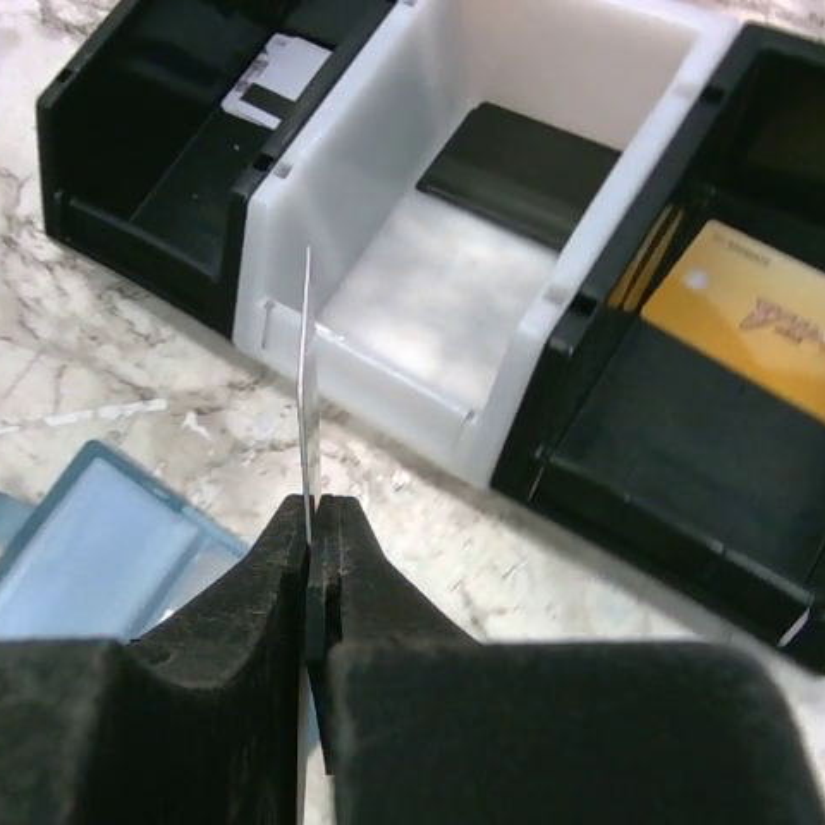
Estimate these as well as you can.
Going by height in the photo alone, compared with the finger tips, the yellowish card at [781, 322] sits higher.
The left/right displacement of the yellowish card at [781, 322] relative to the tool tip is 18 centimetres to the right.
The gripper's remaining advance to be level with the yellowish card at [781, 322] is 13 centimetres.
